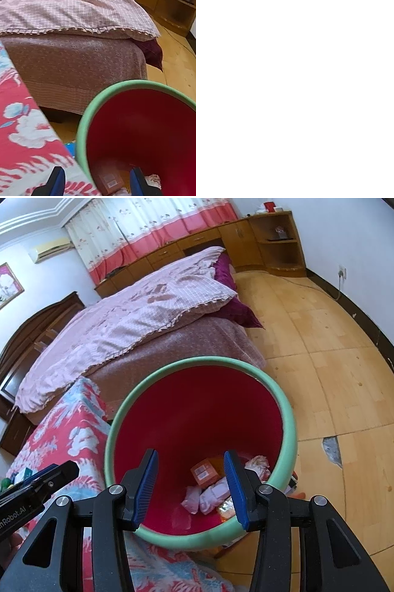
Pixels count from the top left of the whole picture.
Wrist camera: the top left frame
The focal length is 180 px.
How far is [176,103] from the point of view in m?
0.294

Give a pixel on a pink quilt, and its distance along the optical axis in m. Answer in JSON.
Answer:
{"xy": [20, 6], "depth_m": 0.568}

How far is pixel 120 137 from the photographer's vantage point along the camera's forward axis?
34.1cm

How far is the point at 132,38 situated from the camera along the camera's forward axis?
21.73 inches

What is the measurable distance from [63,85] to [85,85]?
0.259ft

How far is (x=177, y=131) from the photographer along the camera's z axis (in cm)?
31.7

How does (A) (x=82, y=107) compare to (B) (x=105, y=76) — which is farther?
(A) (x=82, y=107)

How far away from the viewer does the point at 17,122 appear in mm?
184

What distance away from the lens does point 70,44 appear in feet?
1.778

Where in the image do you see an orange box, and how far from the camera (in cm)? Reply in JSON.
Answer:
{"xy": [109, 180], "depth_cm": 34.7}

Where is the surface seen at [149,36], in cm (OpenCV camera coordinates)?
(16.5, -20.7, 54.4)

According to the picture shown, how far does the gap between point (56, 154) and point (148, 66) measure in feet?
4.138

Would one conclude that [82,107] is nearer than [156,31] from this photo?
No

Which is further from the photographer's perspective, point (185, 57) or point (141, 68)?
point (185, 57)

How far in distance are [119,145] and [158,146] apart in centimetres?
8.6

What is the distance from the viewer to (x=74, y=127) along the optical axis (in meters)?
0.779

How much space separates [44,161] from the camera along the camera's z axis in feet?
0.515

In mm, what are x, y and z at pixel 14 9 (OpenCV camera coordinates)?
(-300, -337, 550)

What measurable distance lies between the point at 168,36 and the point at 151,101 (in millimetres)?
1888
